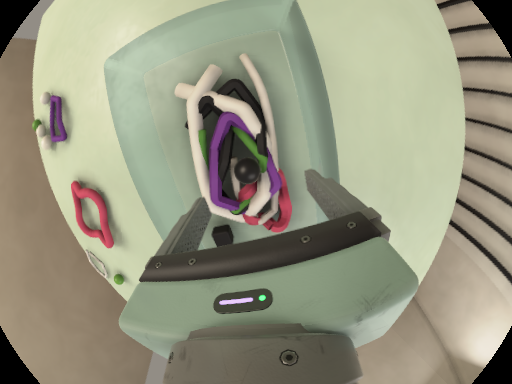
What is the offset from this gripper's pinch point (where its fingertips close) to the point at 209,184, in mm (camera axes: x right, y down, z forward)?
(-66, -13, 57)

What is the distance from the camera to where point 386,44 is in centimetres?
17.8

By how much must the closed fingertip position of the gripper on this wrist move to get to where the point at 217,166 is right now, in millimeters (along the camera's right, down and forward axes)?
(-52, -36, 45)

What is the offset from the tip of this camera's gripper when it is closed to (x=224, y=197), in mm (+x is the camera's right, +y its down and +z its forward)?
(-45, 6, 62)

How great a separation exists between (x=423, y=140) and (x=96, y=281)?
2427mm

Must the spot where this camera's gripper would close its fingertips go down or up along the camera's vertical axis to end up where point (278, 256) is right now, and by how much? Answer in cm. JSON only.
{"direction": "down", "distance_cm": 2.2}

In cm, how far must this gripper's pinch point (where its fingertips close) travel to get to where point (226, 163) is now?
6.6

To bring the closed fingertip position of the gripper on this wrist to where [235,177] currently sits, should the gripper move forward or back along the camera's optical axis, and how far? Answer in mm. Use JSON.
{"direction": "forward", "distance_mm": 59}

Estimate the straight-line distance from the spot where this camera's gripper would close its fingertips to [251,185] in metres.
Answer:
0.06

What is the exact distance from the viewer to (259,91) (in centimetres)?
19.7

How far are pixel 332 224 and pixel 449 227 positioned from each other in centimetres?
137.0

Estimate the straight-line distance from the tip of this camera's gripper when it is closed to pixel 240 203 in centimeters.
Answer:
8.0

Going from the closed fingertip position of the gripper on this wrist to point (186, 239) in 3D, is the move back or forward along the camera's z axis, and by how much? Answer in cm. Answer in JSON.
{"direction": "back", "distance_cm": 6.3}

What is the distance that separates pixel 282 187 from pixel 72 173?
0.49m

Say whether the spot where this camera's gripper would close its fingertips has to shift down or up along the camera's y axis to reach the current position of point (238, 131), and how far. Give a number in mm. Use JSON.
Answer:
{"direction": "up", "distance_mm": 81}

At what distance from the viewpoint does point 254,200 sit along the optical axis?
25.0cm

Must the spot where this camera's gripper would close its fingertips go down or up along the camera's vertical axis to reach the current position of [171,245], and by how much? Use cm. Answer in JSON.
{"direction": "down", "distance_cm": 3.5}

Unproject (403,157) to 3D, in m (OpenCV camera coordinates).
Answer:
(0.312, -0.073, 0.270)

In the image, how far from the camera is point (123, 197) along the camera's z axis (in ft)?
0.94

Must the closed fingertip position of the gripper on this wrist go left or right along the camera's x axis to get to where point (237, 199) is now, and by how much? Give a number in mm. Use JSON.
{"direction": "left", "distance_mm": 29}
